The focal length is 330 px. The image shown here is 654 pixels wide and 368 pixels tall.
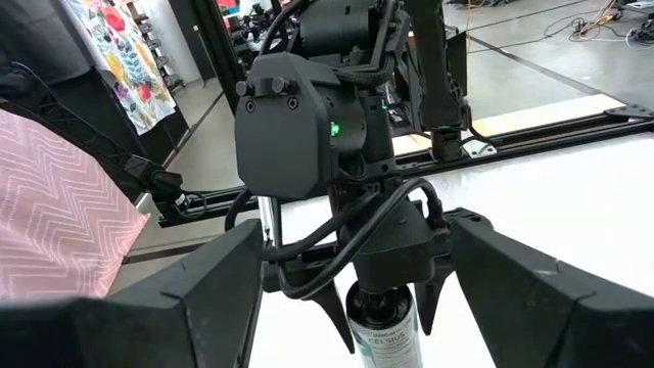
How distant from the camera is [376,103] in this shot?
225 millimetres

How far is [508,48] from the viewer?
372.2 cm

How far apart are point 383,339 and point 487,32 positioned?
202.41 inches

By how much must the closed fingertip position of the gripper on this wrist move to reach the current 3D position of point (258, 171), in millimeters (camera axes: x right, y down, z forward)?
(-46, -25, 70)

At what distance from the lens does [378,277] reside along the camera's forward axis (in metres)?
0.202

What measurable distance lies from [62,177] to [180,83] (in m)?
3.379

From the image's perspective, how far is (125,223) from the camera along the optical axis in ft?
7.674

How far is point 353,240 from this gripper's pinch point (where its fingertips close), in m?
0.090

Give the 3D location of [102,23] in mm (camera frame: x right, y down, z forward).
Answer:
(-2016, -1467, 3021)

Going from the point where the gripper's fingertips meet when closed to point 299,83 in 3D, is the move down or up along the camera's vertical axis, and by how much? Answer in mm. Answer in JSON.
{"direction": "up", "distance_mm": 68}

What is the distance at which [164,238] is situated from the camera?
232.1 centimetres

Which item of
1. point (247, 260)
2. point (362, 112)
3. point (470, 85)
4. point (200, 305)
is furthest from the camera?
point (470, 85)

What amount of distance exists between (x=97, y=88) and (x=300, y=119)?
324.7 cm

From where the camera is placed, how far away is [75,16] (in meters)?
2.672

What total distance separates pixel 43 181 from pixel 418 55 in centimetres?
210.7

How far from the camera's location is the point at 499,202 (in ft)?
1.832

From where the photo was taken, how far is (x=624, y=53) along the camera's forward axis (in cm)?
293.8

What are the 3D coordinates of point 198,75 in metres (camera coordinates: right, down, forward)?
(-1.879, -1.633, 5.009)

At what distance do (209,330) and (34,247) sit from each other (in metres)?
2.115

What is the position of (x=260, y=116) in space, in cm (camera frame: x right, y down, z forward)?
(-3.3, -3.5, 17.5)

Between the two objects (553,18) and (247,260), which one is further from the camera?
(553,18)

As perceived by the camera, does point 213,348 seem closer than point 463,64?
Yes

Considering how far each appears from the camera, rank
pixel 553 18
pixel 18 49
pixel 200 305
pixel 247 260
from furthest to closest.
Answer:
1. pixel 553 18
2. pixel 18 49
3. pixel 247 260
4. pixel 200 305

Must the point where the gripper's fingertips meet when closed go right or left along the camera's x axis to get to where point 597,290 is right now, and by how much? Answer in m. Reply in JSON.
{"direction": "right", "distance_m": 0.045}

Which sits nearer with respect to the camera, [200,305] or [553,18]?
[200,305]

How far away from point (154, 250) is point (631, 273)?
2371mm

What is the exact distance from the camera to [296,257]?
23.8cm
